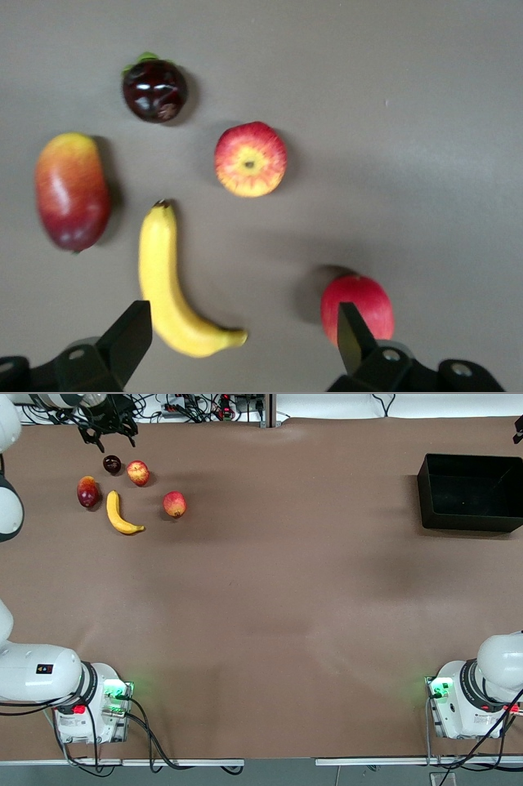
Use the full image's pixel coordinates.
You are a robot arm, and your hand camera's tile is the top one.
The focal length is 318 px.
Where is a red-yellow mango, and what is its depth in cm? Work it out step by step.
Position in the image: (73, 193)
Opposite edges: (55, 137), (87, 247)
Apparent span = √((87 − 55)² + (247 − 137)²) = 115 px
Actual span ≈ 11.2 cm
Distance from the camera = focal length × actual span ÷ apparent span = 318 × 11.2 ÷ 115 = 31.0 cm
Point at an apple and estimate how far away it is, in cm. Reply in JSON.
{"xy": [250, 159], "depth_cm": 28.3}
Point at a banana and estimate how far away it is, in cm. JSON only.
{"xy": [171, 285], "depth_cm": 34.1}
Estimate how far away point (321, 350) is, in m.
0.39
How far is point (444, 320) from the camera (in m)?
0.38
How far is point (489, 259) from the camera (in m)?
0.36
